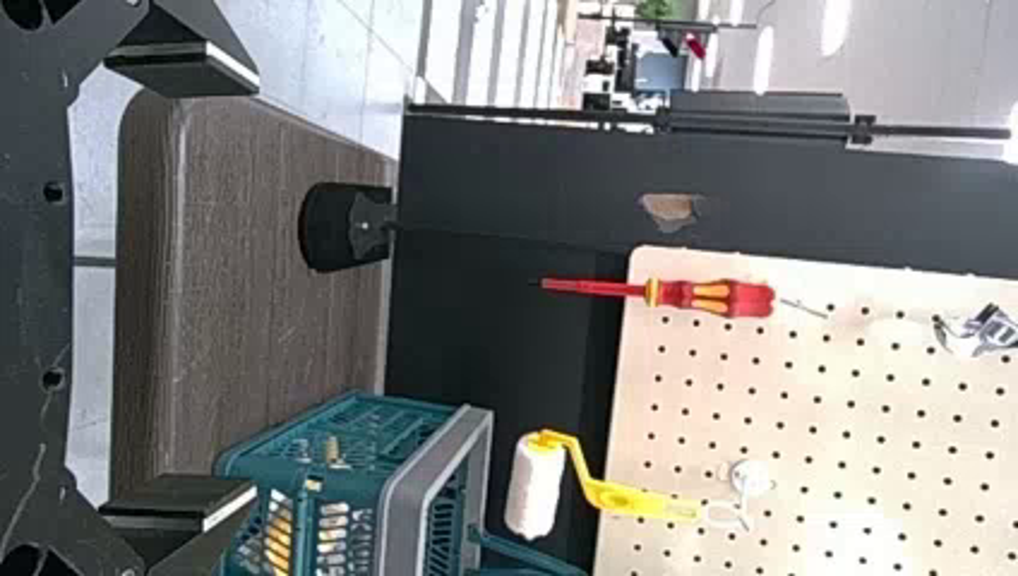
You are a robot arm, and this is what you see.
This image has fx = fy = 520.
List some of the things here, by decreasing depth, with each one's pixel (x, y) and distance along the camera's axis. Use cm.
1. white pegboard hook: [750, 481], 49.2 cm
2. wooden pegboard: [887, 450], 47.2 cm
3. yellow paint roller: [539, 459], 42.2 cm
4. red yellow screwdriver: [721, 298], 40.6 cm
5. teal plastic basket: [327, 481], 34.6 cm

